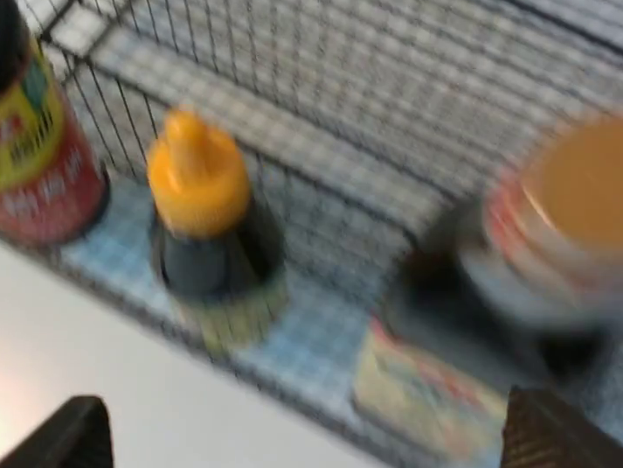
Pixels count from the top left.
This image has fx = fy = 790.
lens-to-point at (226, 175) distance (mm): 266
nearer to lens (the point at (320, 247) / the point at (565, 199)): point at (565, 199)
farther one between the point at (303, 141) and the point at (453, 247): point at (303, 141)
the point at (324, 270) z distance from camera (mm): 452
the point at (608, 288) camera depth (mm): 167
